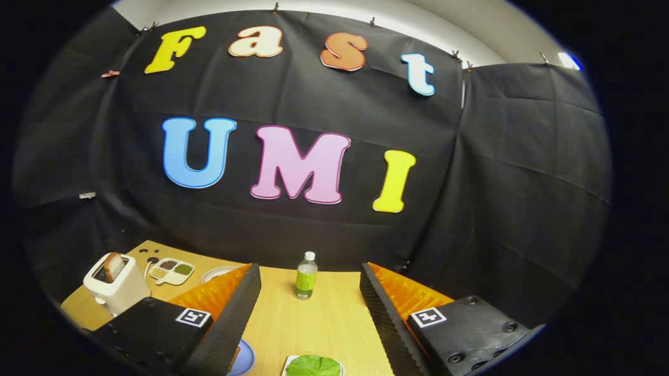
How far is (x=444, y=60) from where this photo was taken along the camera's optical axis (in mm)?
812

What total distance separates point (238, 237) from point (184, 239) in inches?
10.60

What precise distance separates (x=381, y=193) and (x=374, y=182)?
0.07 metres

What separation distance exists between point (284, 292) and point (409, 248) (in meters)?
0.66

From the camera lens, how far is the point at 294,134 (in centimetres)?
73.7

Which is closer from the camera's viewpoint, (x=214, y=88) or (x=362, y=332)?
(x=362, y=332)

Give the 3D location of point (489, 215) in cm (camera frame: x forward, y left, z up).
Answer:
(73.4, -70.0, -13.9)

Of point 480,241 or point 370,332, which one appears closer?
point 370,332

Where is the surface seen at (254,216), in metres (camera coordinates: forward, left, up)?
(0.763, 0.312, -0.129)

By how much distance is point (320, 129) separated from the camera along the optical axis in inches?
29.74

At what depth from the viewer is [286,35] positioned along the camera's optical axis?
64.2 cm

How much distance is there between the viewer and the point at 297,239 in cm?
81.9

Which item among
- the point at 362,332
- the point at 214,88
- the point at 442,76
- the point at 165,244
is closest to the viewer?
the point at 362,332

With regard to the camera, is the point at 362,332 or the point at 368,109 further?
the point at 368,109

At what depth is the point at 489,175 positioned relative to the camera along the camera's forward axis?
0.75 meters

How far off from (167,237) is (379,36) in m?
1.49

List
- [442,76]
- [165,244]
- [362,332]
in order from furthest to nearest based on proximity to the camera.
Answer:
1. [442,76]
2. [165,244]
3. [362,332]

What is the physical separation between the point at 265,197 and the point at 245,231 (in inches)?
7.36

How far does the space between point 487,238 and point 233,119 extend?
47.73 inches

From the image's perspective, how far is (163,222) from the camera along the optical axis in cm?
67.7

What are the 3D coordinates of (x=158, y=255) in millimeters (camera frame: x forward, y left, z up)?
(581, 719, -330)

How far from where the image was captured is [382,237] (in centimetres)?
90.9

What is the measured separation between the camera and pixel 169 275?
485mm
